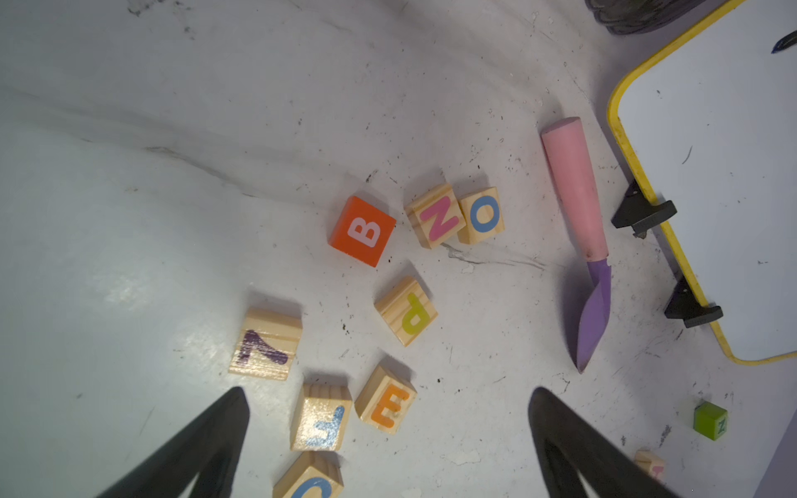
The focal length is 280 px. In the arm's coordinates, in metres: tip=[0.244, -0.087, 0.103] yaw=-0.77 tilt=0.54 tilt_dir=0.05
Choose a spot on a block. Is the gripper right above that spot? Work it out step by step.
Block: at (363, 229)
Where the gripper would land: (340, 321)
Error right in the image: about 0.011 m
Error up in the image: about 0.054 m
Image right, in the arm's axes = (cos(yaw), sin(yaw)) = (cos(-0.77), sin(-0.77)) = (0.718, -0.696)
Image up, in the arm's axes = (-sin(yaw), cos(yaw)) = (0.696, 0.718)
Move = error right * image right + error up * image up = 0.011 * (0.718, -0.696) + 0.054 * (0.696, 0.718) = (0.045, 0.031) m
New position = tip + move = (0.244, -0.087) + (0.045, 0.031) = (0.289, -0.056) m
Length of the move = sqrt(0.045^2 + 0.031^2) = 0.055 m
Lined up (within 0.02 m)? 0.055 >= 0.02, so no
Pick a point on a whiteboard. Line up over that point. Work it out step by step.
Whiteboard: at (707, 113)
Where the gripper would land: (340, 321)
Error right in the image: about 0.258 m
Error up in the image: about 0.130 m
Image right, in the arm's axes = (cos(yaw), sin(yaw)) = (cos(-0.77), sin(-0.77)) = (0.718, -0.696)
Image up, in the arm's axes = (-sin(yaw), cos(yaw)) = (0.696, 0.718)
Move = error right * image right + error up * image up = 0.258 * (0.718, -0.696) + 0.130 * (0.696, 0.718) = (0.276, -0.086) m
New position = tip + move = (0.244, -0.087) + (0.276, -0.086) = (0.520, -0.173) m
Length of the move = sqrt(0.276^2 + (-0.086)^2) = 0.289 m
Lined up already (within 0.02 m)? 0.289 >= 0.02, so no
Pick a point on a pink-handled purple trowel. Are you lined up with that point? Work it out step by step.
Pink-handled purple trowel: at (563, 135)
Where the gripper would land: (340, 321)
Error right in the image: about 0.157 m
Error up in the image: about 0.114 m
Image right, in the arm's axes = (cos(yaw), sin(yaw)) = (cos(-0.77), sin(-0.77)) = (0.718, -0.696)
Image up, in the arm's axes = (-sin(yaw), cos(yaw)) = (0.696, 0.718)
Move = error right * image right + error up * image up = 0.157 * (0.718, -0.696) + 0.114 * (0.696, 0.718) = (0.192, -0.027) m
New position = tip + move = (0.244, -0.087) + (0.192, -0.027) = (0.436, -0.114) m
Length of the move = sqrt(0.192^2 + (-0.027)^2) = 0.194 m
Lined up (within 0.02 m)? 0.194 >= 0.02, so no
